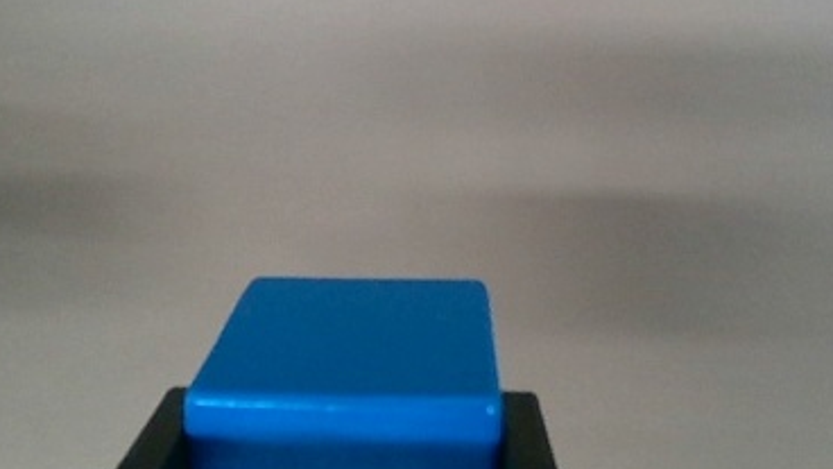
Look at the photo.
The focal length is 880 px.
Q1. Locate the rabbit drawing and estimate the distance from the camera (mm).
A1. Not in view.

